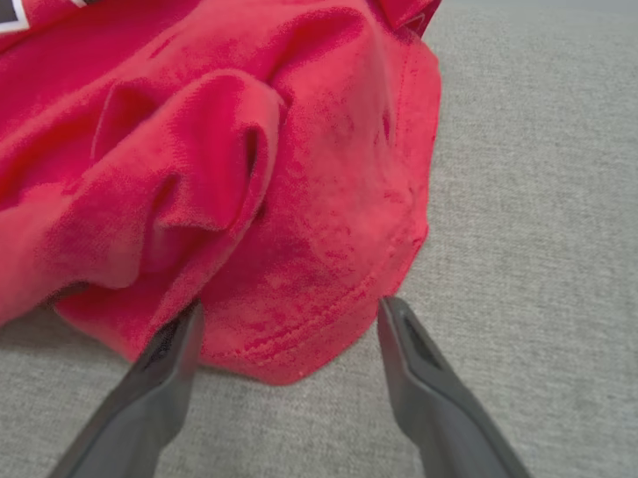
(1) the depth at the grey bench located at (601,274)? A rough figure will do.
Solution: 5 inches
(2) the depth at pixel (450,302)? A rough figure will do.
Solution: 5 inches
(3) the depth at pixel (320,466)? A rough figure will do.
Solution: 4 inches
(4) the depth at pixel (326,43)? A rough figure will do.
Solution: 4 inches
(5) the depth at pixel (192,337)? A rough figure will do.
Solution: 4 inches
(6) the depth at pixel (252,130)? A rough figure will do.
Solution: 3 inches
